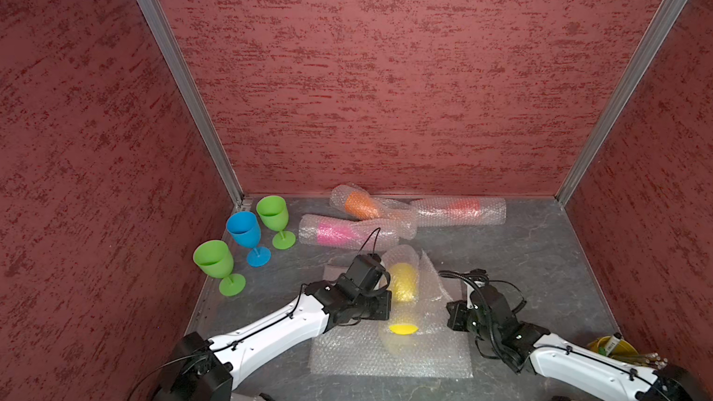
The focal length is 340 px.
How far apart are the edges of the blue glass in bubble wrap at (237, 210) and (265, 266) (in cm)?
19.4
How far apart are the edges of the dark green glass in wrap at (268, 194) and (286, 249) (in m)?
0.197
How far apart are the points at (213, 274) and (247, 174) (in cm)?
43.3
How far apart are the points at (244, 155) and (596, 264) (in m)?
1.204
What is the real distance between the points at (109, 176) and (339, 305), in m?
0.548
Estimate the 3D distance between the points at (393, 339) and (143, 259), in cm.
61.2
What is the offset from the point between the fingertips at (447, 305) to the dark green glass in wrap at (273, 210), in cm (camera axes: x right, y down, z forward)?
-50.0, -25.1, 15.2
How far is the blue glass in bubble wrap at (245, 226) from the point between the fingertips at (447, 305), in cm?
60.7
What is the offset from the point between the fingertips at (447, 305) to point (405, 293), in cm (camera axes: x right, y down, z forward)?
-11.1, -3.5, -3.1
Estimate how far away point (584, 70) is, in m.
0.907
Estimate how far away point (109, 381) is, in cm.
69.1
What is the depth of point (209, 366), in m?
0.459
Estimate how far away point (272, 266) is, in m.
1.051
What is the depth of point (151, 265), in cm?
81.4
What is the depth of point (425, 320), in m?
0.844
